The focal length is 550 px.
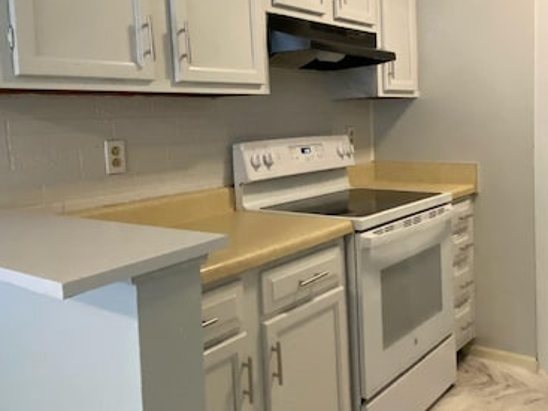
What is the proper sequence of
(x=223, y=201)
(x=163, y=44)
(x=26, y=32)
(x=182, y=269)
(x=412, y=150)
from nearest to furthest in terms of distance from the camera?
(x=182, y=269), (x=26, y=32), (x=163, y=44), (x=223, y=201), (x=412, y=150)

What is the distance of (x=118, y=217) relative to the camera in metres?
1.92

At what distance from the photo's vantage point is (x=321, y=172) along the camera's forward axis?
2661 mm

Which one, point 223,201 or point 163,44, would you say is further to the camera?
point 223,201

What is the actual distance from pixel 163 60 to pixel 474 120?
1.67 meters

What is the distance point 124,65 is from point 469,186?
5.96 ft

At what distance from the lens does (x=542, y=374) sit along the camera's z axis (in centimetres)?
259

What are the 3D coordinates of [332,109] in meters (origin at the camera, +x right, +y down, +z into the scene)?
(0.31, -0.51, 2.85)

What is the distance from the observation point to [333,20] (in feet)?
7.65

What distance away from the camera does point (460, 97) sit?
2.72 meters

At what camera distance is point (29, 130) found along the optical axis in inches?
69.1

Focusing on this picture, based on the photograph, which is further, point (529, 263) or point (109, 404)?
point (529, 263)

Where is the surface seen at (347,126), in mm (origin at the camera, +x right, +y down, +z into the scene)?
(403, -434, 2959)

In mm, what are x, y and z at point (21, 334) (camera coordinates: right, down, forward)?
(-522, 265, 1261)

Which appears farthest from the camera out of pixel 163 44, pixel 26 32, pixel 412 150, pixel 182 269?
pixel 412 150

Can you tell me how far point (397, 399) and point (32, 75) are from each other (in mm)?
1678

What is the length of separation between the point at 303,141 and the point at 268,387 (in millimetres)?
1185

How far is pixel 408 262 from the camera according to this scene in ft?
7.15

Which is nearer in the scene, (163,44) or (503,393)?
(163,44)

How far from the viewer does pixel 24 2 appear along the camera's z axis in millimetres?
1400

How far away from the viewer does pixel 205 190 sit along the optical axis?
7.26 ft

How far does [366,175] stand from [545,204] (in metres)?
0.99

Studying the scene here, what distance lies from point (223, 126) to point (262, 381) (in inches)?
41.8
